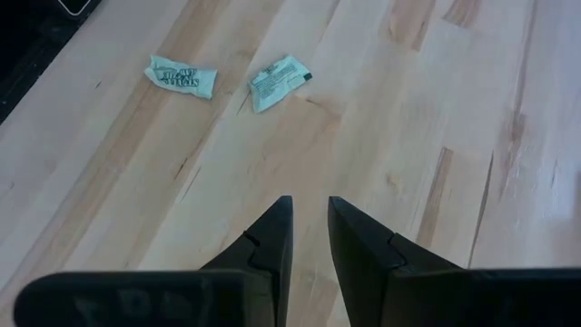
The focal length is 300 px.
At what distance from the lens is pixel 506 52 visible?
28.3 cm

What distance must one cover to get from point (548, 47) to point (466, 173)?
0.172 m

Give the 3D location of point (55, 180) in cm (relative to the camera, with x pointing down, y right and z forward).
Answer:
(1.3, -16.6, 20.9)

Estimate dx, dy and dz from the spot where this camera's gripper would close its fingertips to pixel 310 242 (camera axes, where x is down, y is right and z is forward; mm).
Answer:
(39, 5, 106)

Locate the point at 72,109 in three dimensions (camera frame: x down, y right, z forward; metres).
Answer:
(-0.041, -0.166, 0.224)

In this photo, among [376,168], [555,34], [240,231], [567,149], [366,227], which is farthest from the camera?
[555,34]

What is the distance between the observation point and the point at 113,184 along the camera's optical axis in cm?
21.2

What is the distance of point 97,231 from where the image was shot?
0.666ft

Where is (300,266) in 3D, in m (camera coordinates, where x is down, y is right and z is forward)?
(0.074, 0.009, 0.210)

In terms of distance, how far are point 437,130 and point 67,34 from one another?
316 millimetres

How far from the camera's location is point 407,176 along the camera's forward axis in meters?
0.237

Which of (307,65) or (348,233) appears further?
(307,65)

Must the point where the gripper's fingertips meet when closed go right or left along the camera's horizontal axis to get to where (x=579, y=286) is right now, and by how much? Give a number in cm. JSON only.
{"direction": "right", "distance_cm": 2.5}

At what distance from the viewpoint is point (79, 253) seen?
7.80 inches

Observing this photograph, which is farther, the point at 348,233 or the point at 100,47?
the point at 100,47

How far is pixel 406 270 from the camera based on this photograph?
58 millimetres

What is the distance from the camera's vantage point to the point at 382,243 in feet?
0.228

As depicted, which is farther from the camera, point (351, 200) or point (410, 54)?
point (410, 54)

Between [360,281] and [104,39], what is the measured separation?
274 millimetres

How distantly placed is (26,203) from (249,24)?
0.219m

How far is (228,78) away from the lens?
0.245m

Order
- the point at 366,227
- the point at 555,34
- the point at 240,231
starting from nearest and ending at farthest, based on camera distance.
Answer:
1. the point at 366,227
2. the point at 240,231
3. the point at 555,34

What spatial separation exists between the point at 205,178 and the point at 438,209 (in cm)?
18.3

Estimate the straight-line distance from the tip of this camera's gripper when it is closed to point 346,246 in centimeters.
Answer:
2.7

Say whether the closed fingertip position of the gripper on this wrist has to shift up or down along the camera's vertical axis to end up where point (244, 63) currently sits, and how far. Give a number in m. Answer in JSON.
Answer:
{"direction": "up", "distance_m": 0.103}

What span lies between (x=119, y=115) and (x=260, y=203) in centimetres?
12.8

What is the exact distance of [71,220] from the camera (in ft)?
0.666
